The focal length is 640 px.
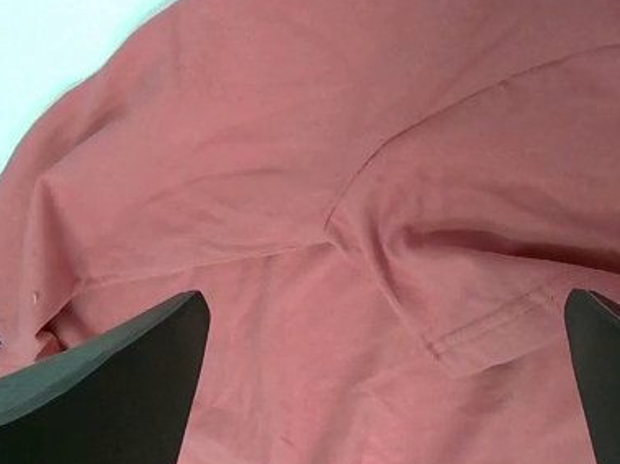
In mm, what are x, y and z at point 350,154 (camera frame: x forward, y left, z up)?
(288, -19, 35)

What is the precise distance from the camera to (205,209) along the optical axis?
1.151 ft

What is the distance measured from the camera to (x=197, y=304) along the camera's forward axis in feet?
0.496

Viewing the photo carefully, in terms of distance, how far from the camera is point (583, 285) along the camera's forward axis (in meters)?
0.237

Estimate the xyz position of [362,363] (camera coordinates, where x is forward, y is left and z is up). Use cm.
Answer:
(33.5, -2.8, -6.9)

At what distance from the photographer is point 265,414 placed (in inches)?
15.92

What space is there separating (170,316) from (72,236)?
30.6 centimetres

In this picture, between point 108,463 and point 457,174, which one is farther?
point 457,174

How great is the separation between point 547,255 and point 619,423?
0.150m

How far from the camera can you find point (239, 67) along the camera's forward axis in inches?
11.84

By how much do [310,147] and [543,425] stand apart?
0.572ft

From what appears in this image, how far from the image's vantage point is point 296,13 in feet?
0.895

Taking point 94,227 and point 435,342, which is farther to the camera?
point 94,227

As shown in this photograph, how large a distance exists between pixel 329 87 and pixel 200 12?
0.073 m

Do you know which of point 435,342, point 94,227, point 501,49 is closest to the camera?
point 501,49

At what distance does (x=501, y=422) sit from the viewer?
1.009 ft

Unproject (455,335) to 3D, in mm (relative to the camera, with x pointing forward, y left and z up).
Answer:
(289, -67, -48)

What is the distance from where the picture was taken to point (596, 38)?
0.211 metres

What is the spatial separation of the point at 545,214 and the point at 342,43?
0.110 m

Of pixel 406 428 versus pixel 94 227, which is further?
pixel 94 227

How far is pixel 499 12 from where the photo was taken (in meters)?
0.227

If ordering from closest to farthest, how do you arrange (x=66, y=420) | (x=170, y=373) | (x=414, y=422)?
1. (x=66, y=420)
2. (x=170, y=373)
3. (x=414, y=422)

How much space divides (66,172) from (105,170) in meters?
0.034
